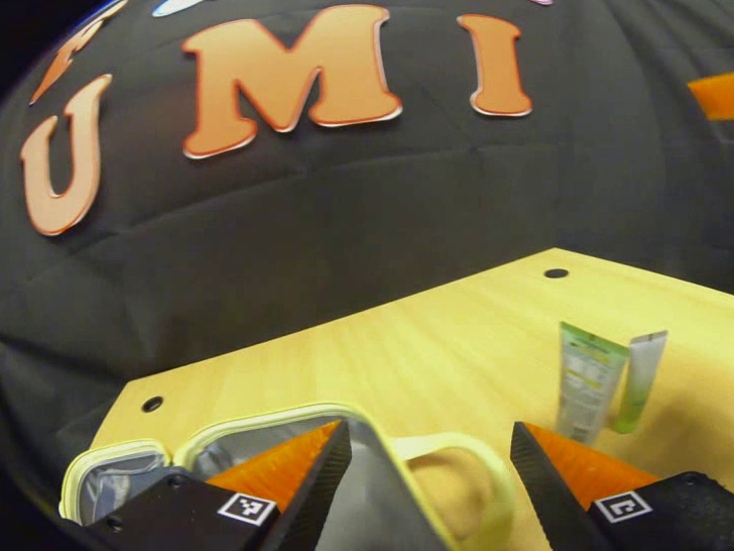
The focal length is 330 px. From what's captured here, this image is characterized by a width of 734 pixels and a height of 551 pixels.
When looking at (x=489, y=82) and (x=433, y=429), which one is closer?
(x=433, y=429)

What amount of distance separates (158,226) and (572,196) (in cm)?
93.0

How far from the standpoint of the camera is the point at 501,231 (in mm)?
680

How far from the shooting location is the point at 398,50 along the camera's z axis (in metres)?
0.458

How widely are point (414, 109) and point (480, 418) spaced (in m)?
0.570

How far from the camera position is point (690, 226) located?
582mm

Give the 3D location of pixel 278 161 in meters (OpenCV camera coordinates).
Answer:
(-0.158, -0.219, 0.511)

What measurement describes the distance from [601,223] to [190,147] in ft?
3.240

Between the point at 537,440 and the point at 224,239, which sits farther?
the point at 224,239

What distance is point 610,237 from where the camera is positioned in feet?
2.385

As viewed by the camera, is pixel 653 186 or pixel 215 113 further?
pixel 653 186

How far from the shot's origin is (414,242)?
63.8 centimetres

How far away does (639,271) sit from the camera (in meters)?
0.519

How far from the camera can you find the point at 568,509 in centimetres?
5.5

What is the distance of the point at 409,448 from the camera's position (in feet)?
0.793

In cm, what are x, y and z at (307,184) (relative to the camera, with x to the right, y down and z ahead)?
(-10.9, -17.9, 53.9)

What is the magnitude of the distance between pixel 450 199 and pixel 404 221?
0.107 meters

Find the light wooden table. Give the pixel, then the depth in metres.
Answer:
(470,345), 0.457 metres
